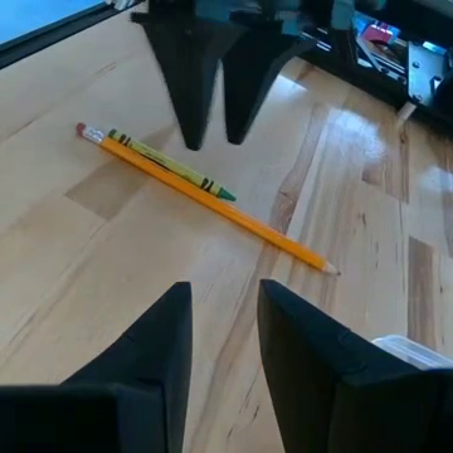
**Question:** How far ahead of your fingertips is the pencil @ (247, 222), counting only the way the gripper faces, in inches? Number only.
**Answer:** 5.7

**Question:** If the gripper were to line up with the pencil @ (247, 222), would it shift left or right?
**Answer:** right

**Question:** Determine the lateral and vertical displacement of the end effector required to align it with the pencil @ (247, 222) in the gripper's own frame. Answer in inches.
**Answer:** right: 1.1 and down: 1.2

